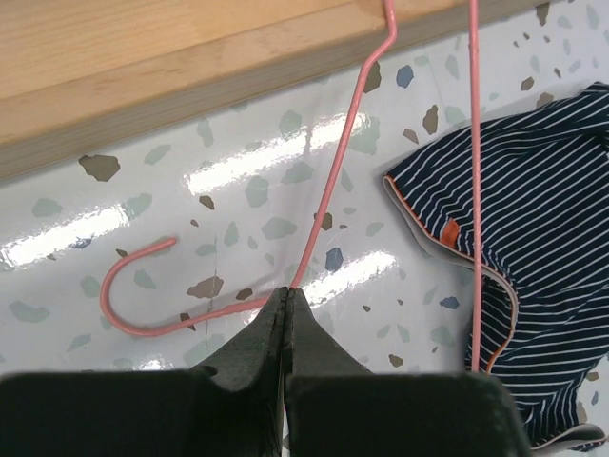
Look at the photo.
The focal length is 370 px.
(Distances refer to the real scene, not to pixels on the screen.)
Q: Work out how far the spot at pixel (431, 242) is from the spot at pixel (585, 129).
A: approx. 128 mm
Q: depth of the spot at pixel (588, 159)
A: approx. 259 mm
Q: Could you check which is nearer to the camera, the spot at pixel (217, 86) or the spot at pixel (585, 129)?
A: the spot at pixel (217, 86)
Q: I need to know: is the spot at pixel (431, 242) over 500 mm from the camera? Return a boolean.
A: false
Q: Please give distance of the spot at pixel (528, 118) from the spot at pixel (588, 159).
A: approx. 59 mm
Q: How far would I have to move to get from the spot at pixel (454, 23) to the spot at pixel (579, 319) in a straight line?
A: approx. 218 mm
